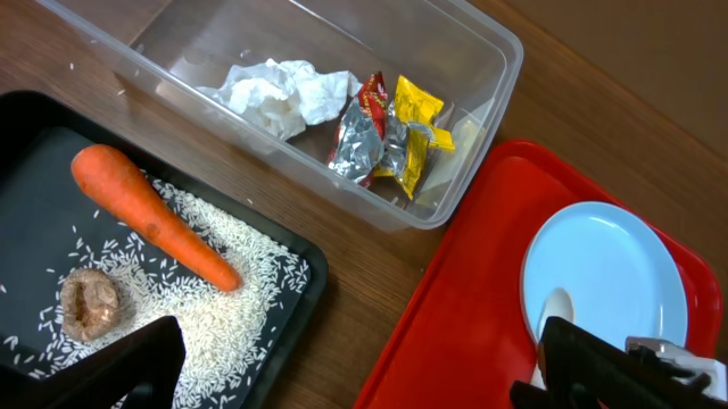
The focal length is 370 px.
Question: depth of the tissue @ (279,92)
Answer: 28.7 cm

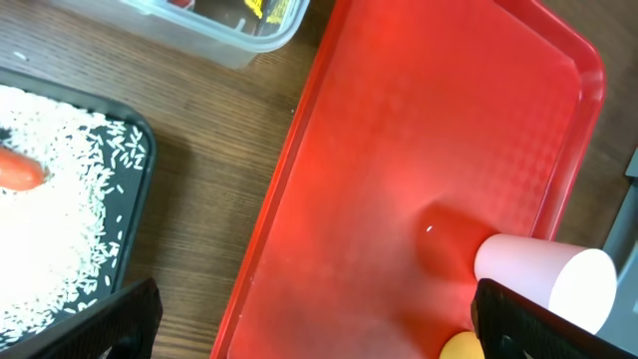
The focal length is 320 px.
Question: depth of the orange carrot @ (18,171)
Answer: 17.6 cm

